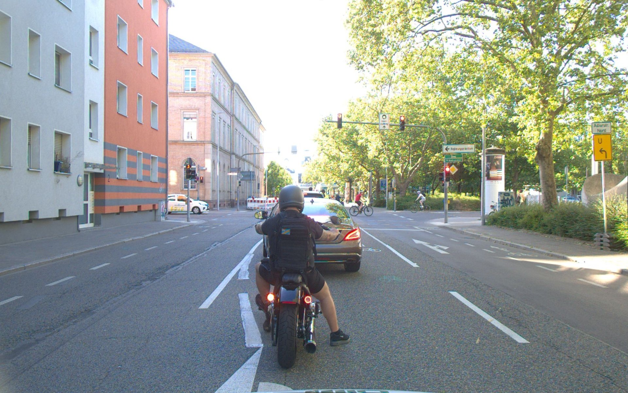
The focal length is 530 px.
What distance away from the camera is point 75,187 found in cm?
1897

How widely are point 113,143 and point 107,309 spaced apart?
16864mm

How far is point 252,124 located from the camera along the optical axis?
79864mm

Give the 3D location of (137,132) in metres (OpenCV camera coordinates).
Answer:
(-8.91, -2.83, 25.85)

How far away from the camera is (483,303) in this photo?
7.70 m

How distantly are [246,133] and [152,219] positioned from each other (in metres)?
44.4

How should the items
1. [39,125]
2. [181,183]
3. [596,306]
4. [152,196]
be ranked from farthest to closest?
[181,183]
[152,196]
[39,125]
[596,306]

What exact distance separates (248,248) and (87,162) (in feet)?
28.6

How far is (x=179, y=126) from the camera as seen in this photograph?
158 feet

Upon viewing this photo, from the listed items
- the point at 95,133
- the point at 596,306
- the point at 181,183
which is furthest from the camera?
the point at 181,183

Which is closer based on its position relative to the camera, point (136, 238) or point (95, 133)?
point (136, 238)

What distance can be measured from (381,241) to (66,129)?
11405 mm

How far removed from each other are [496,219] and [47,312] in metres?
22.2

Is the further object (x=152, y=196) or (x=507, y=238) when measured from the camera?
(x=152, y=196)

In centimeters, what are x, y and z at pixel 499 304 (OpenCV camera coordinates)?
(263, 154, 770)

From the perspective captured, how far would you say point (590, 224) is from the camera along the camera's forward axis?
656 inches

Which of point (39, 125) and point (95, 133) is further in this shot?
point (95, 133)

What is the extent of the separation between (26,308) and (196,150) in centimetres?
4175

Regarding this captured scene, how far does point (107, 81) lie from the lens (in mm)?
21951

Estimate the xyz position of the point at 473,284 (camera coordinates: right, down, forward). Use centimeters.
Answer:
(273, 154, 934)

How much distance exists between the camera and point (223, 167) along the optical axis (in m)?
55.1

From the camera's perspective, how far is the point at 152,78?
28.2 metres

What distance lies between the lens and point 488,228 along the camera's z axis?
79.1 feet
